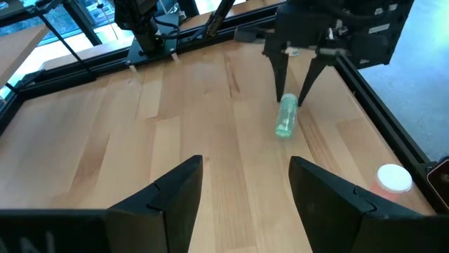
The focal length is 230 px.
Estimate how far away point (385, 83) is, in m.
1.361
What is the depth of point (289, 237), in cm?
25.0
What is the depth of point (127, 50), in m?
0.575
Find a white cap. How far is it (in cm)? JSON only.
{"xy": [395, 180], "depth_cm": 20.3}
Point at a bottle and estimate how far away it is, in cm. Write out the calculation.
Pixel: (285, 119)
Endpoints: (283, 137), (290, 93)
Size in the image = sqrt((290 - 283)^2 + (137 - 93)^2) = 45 px
True size: about 6.8 cm
Distance from the camera = focal length * true size / size in the image = 230 * 6.8 / 45 = 34.8 cm
